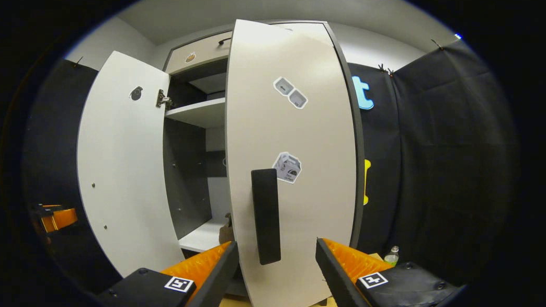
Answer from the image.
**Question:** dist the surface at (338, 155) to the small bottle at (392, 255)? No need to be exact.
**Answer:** 54 centimetres

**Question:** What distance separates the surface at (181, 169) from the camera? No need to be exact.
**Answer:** 50 centimetres

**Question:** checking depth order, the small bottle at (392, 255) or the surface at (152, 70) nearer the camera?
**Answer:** the surface at (152, 70)

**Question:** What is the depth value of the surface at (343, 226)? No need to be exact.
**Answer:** 31 centimetres

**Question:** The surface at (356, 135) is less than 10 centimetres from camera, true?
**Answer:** nope

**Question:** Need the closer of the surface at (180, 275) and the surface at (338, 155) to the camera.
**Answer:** the surface at (180, 275)

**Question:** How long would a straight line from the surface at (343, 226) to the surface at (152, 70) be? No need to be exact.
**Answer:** 66 centimetres

